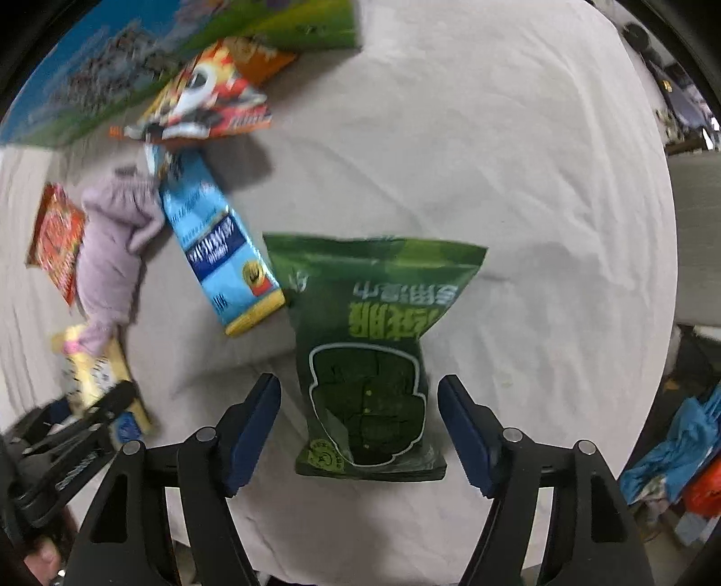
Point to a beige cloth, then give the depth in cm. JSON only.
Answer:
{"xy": [518, 158], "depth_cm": 9.6}

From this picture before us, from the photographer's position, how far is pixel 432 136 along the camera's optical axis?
3.97 inches

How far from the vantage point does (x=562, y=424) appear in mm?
94

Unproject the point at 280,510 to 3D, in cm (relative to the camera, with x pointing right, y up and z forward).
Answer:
(-4.4, -11.9, 12.1)

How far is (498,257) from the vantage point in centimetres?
10.3

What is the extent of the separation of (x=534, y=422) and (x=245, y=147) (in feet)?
0.615

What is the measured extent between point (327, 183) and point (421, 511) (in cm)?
16.3

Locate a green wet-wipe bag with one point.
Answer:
(367,356)

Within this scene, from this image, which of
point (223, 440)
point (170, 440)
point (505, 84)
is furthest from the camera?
point (170, 440)

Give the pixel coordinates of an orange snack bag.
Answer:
(211, 99)

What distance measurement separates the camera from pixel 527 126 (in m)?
0.094

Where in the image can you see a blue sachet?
(216, 244)

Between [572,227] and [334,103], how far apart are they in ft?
0.400

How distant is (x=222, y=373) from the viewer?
11.8 centimetres

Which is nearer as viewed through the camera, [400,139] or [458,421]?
[458,421]

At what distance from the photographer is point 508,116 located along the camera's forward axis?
95mm

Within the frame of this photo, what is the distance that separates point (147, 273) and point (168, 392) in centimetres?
6.8

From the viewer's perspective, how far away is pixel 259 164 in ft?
0.366

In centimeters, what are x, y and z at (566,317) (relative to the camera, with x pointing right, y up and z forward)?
(9.1, -0.7, 9.7)

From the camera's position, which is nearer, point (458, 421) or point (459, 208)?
point (458, 421)

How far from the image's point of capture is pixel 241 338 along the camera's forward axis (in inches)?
4.68
